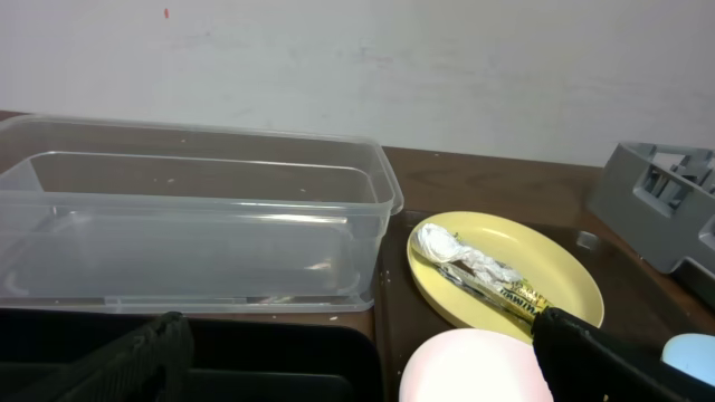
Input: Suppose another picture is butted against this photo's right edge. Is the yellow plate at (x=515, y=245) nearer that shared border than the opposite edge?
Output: Yes.
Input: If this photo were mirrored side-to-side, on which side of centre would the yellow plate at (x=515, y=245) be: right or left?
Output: Left.
